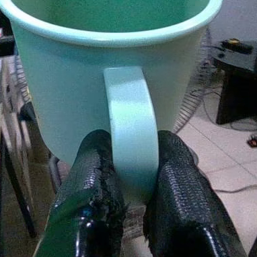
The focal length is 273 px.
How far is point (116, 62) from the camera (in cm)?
8.2
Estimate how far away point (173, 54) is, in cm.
8.7
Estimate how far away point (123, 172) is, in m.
0.071
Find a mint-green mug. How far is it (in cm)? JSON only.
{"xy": [109, 49], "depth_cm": 7.9}
